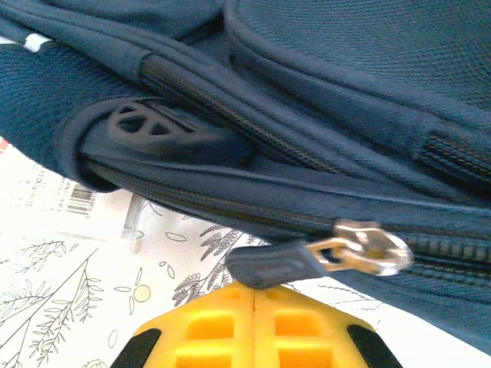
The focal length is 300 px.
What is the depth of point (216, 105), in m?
0.08
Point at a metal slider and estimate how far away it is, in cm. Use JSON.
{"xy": [369, 247], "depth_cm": 5.6}
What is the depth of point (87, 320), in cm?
15.8
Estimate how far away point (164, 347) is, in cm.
5.7
